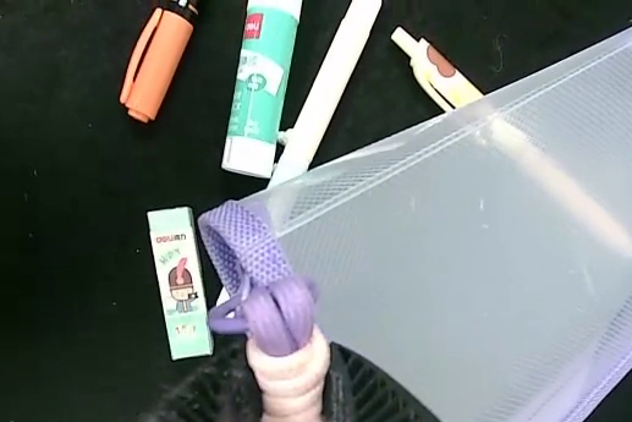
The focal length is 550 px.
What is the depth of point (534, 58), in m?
0.24
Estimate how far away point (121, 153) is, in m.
0.22
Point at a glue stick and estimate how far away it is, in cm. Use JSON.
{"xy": [271, 18], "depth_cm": 21.0}
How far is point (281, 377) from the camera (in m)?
0.12
